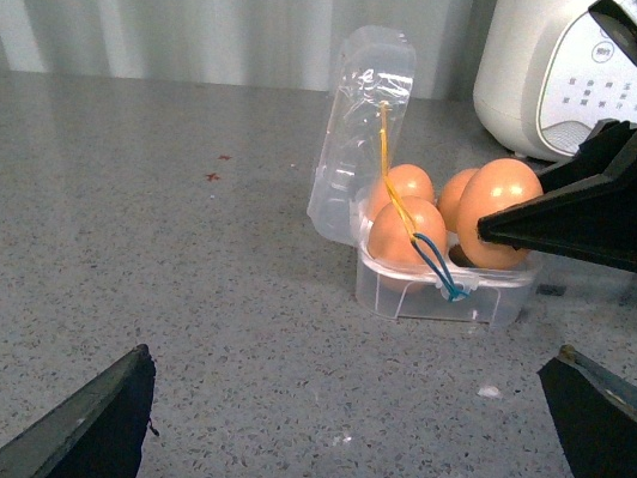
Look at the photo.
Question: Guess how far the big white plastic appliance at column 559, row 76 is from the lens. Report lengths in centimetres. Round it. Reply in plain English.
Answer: The estimated depth of the big white plastic appliance at column 559, row 76 from the camera is 43 centimetres.

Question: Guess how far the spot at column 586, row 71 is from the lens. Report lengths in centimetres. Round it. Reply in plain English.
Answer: The estimated depth of the spot at column 586, row 71 from the camera is 42 centimetres.

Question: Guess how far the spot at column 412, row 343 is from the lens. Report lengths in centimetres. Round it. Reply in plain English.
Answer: The estimated depth of the spot at column 412, row 343 from the camera is 25 centimetres.

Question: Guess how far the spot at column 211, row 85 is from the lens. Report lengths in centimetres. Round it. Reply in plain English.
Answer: The estimated depth of the spot at column 211, row 85 from the camera is 70 centimetres.

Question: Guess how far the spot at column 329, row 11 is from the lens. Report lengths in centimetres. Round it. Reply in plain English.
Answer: The estimated depth of the spot at column 329, row 11 from the camera is 67 centimetres.

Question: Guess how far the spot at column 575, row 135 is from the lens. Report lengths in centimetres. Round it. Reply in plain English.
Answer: The estimated depth of the spot at column 575, row 135 from the camera is 45 centimetres.

